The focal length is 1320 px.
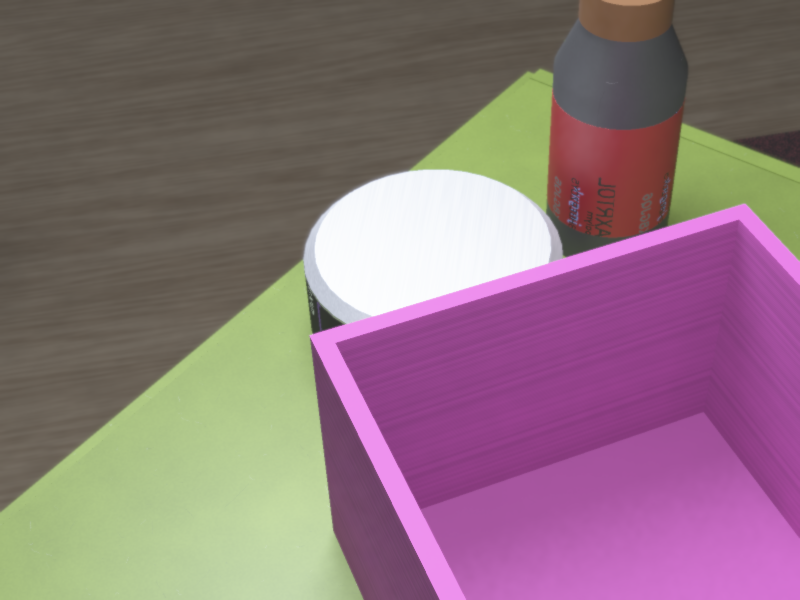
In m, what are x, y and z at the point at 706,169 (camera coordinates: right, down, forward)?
(0.118, -0.050, 0.507)

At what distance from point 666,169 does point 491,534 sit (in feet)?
0.471

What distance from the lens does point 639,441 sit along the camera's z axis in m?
0.407

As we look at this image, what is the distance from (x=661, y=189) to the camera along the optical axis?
45.1 centimetres

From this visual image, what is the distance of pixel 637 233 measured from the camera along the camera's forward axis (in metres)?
0.459

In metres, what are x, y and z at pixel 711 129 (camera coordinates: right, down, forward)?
(0.557, -0.305, 2.354)

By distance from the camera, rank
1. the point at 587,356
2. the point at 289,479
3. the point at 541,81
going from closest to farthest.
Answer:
the point at 587,356 → the point at 289,479 → the point at 541,81

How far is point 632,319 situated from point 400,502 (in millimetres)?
108

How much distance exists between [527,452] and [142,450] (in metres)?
0.122

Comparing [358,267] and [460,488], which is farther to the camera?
[358,267]

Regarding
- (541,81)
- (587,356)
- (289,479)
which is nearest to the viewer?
(587,356)

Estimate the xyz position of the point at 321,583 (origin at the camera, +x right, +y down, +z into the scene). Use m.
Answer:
(-0.023, 0.081, 0.378)

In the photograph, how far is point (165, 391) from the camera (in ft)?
1.423

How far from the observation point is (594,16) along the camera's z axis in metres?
0.411

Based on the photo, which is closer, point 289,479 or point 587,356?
point 587,356

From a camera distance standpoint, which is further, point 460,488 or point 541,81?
point 541,81

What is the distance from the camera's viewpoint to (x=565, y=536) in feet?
1.255

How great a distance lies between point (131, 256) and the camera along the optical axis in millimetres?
2164

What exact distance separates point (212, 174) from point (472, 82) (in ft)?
1.749

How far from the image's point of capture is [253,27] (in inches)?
104.51

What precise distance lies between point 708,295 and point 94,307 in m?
1.796

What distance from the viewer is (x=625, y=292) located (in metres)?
0.362

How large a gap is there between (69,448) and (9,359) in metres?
0.218
